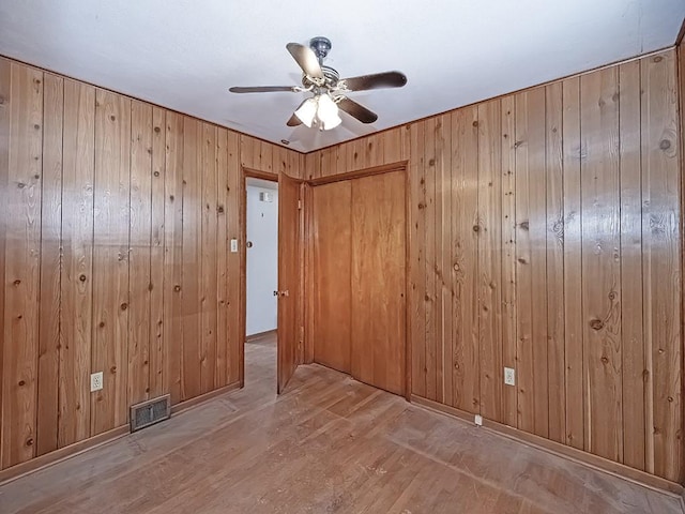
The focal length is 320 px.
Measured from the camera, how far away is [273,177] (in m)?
3.45

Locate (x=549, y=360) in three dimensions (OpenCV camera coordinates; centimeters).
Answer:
(141, 70, 221)

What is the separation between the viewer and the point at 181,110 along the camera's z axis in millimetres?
2668

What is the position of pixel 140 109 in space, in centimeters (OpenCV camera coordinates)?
(-154, -112, 247)

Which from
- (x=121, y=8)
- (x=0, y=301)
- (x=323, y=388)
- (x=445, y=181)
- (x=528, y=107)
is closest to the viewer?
(x=121, y=8)

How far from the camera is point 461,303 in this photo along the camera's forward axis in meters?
2.60

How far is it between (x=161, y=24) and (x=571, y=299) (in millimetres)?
2855

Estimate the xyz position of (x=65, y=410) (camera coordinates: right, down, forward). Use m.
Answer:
(-1.81, 1.01, 2.12)

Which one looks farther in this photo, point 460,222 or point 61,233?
point 460,222

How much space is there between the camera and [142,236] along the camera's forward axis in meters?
2.50

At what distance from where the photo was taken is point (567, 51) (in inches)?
73.1

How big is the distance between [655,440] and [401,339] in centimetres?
173

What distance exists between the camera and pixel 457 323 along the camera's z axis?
2629 mm

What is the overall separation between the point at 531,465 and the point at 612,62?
2.53 metres

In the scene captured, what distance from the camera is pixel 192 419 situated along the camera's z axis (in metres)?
2.60

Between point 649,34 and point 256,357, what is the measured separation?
439 centimetres

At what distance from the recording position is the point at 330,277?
3.70 m

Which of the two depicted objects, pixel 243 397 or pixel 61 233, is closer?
pixel 61 233

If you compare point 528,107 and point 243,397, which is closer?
point 528,107

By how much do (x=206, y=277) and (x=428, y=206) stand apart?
2.07 metres

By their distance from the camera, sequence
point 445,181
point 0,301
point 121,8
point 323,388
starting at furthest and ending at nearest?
point 323,388 > point 445,181 > point 0,301 > point 121,8

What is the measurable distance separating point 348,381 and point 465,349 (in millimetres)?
1319

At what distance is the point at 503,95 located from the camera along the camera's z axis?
2.38m
